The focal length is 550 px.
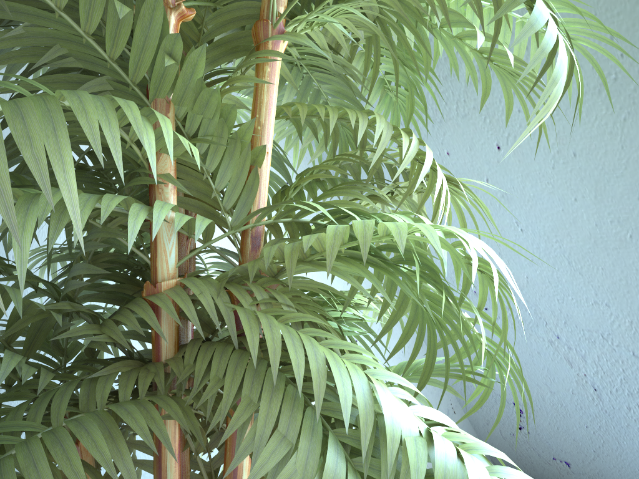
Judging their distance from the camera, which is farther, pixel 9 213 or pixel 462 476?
pixel 462 476

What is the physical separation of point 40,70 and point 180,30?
1.56 feet

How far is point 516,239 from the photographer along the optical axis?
155cm

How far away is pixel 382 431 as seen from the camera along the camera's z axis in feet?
1.29

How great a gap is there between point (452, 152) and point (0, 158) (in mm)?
1356

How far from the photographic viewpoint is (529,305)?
167 cm

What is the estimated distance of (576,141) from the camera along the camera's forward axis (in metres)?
1.24

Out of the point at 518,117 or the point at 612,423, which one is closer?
the point at 518,117

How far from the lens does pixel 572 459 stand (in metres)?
2.01

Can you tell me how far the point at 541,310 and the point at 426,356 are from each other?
1179 millimetres

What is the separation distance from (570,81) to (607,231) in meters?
1.07

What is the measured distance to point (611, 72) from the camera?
110 centimetres

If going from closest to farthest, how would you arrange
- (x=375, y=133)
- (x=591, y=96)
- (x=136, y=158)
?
(x=136, y=158) < (x=375, y=133) < (x=591, y=96)

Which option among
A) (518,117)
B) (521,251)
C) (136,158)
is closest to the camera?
(136,158)

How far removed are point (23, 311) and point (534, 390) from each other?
5.97 feet

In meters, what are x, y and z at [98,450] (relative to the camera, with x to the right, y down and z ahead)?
(-0.14, 0.13, 0.35)

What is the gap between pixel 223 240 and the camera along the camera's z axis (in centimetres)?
174

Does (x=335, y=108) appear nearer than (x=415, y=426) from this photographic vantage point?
No

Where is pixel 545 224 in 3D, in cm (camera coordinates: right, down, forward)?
(59, -4, 145)

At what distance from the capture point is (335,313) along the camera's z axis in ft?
2.28

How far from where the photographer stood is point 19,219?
0.36 meters

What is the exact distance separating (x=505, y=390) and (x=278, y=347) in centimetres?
38

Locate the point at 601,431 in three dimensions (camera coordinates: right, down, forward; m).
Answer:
(0.92, 0.63, 1.80)
